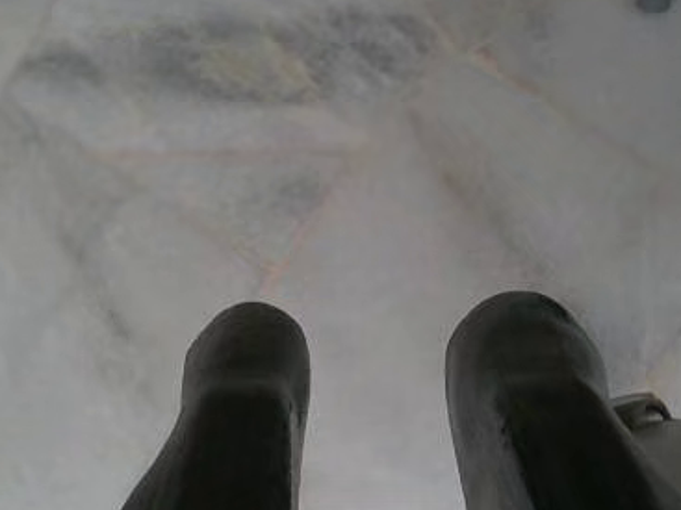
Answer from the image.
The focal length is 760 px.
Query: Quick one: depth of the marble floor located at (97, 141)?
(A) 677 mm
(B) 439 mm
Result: A
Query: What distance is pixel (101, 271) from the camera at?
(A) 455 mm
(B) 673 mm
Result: B
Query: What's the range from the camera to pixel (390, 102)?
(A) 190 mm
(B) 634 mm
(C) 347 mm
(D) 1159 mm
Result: B
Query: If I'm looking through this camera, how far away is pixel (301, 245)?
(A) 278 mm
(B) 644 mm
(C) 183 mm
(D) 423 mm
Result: B
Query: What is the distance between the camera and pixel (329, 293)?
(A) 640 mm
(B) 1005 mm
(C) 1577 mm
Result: A
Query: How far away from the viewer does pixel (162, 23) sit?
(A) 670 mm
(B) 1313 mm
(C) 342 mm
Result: A
